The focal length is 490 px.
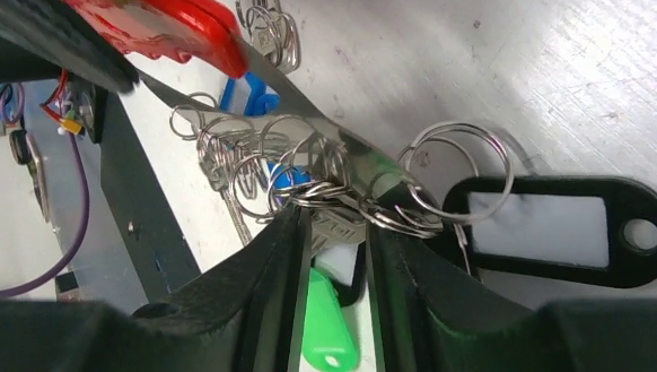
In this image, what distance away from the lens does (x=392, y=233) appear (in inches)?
4.62

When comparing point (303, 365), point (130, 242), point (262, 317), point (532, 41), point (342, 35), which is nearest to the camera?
point (262, 317)

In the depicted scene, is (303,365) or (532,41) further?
(303,365)

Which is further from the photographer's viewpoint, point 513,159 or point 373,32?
point 373,32

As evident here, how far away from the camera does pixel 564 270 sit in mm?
106

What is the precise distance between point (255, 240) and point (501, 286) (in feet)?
0.201

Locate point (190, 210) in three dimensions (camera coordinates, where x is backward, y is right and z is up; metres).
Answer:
(-0.295, -0.082, -0.014)

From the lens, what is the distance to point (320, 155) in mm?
146

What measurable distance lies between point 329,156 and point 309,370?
116 millimetres

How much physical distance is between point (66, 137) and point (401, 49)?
557 mm

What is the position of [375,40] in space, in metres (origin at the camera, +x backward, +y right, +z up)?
(-0.137, 0.013, 0.041)

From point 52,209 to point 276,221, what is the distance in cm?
83.8

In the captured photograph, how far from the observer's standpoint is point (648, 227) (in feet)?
0.297

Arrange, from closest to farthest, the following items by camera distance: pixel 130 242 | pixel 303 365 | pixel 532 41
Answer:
pixel 532 41
pixel 303 365
pixel 130 242

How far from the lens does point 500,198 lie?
113 mm

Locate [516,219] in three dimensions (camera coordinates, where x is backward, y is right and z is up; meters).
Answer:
(-0.114, 0.044, -0.008)

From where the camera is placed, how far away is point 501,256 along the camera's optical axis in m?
0.119

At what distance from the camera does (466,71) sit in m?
0.115

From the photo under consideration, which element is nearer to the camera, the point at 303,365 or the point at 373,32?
the point at 373,32

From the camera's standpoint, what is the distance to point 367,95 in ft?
0.477

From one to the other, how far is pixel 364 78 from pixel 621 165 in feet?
0.248

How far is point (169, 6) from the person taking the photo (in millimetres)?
98
